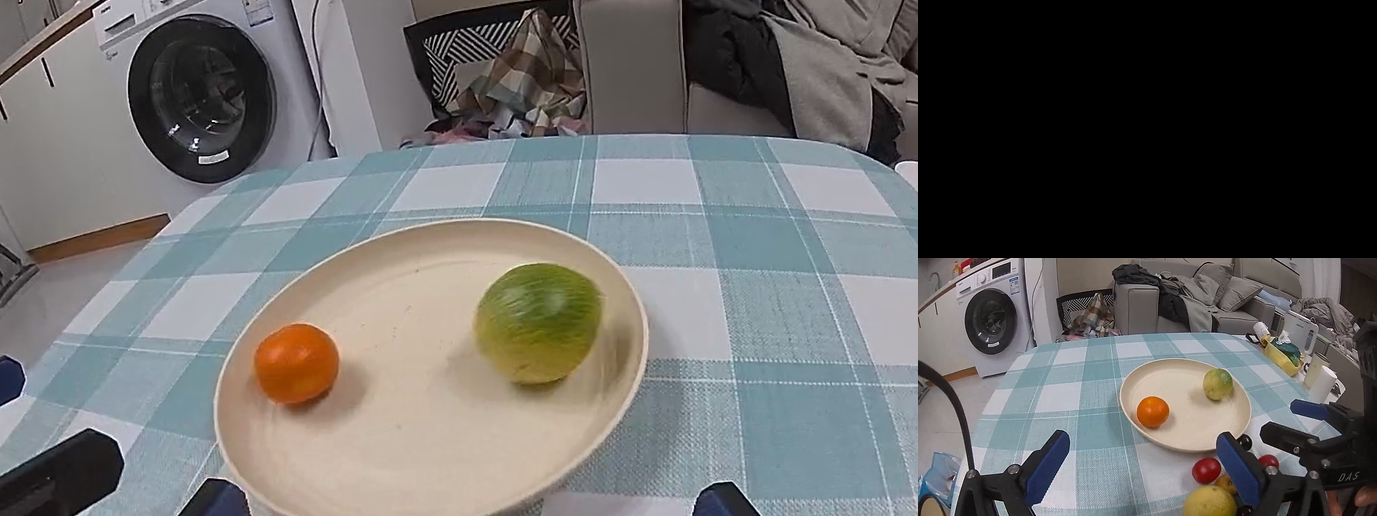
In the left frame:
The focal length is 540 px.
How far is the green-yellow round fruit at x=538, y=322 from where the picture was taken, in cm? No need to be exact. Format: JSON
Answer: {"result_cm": 21}
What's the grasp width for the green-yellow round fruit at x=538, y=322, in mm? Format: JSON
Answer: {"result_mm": 54}
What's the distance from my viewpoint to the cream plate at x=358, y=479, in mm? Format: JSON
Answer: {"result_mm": 212}
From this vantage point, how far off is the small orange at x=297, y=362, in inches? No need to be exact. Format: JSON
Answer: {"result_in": 9}
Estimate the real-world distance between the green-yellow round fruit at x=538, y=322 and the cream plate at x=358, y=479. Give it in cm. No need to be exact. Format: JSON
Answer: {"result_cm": 10}
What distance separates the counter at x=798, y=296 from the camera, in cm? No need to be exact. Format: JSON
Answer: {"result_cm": 25}
